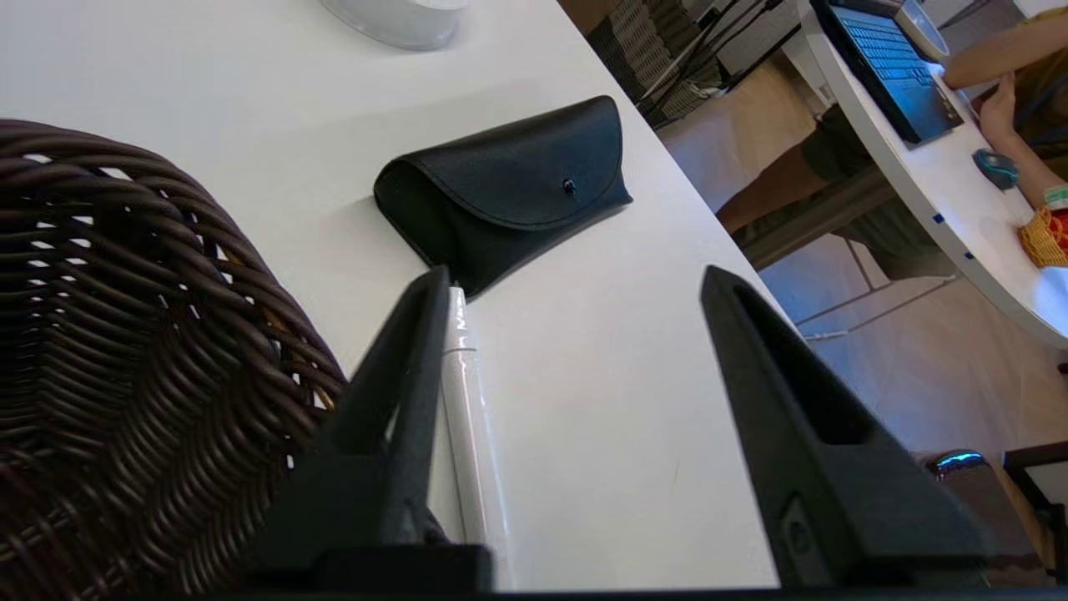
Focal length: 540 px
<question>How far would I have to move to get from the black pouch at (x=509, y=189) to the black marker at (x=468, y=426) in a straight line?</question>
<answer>12.0 centimeters.</answer>
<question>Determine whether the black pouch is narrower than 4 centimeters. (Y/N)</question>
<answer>N.</answer>
